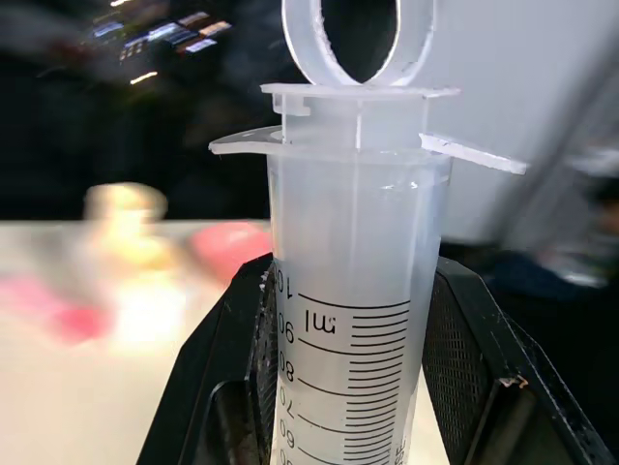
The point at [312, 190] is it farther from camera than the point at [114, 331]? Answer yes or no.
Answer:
No
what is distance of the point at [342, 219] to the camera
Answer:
0.072 m
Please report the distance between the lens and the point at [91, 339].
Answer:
0.385 m
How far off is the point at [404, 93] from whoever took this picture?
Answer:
0.068 m
